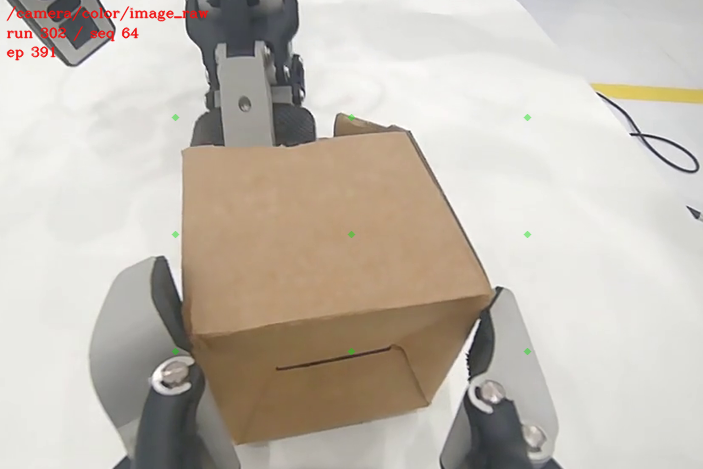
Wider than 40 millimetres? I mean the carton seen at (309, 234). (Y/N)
Y
